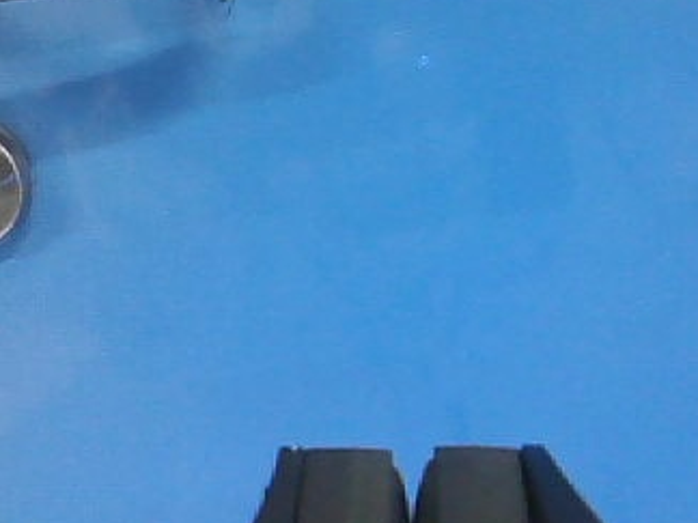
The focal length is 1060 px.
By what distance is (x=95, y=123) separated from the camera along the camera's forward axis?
437 millimetres

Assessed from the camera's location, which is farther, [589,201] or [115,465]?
[115,465]

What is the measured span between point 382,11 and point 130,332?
0.175m

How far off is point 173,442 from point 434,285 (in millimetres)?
138

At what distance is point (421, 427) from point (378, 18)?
0.585 feet

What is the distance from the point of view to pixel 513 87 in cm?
41.6

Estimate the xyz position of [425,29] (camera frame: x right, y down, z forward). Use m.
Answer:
(0.030, -0.090, 0.412)

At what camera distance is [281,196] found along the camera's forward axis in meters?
0.440

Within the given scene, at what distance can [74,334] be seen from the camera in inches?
18.50

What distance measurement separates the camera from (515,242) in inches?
17.23

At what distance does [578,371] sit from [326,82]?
163 mm

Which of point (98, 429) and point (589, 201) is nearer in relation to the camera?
point (589, 201)

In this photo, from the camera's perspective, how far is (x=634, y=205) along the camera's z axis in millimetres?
428

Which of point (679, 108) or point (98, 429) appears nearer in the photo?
point (679, 108)

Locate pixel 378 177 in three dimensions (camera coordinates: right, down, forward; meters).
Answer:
(0.012, -0.034, 0.434)

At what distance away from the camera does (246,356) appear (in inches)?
18.34

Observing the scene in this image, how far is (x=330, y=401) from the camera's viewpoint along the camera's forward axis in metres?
0.470

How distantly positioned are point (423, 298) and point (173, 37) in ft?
0.480

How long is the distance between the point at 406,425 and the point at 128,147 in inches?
6.60

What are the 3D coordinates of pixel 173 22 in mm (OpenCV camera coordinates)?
(-68, -93, 420)

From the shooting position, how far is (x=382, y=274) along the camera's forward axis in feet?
1.469
